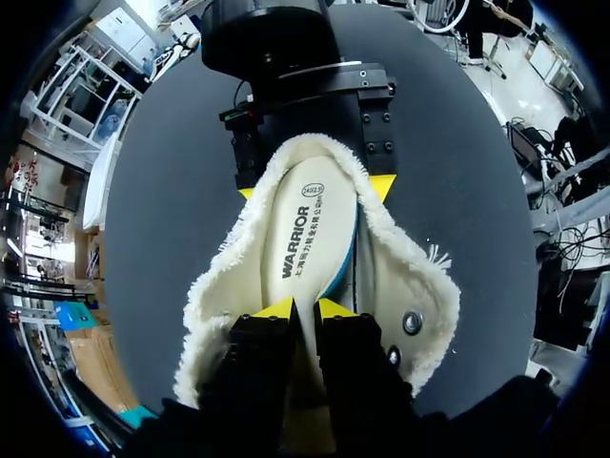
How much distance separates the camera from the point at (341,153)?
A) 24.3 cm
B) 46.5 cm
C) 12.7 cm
C
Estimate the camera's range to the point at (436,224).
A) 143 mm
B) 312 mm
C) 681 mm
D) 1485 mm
A
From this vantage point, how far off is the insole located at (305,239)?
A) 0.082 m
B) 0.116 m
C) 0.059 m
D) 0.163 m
B
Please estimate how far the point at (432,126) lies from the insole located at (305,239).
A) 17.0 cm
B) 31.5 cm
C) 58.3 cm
A
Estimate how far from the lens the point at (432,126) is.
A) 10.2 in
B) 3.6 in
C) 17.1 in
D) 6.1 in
D
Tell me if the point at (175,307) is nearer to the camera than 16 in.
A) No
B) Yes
B
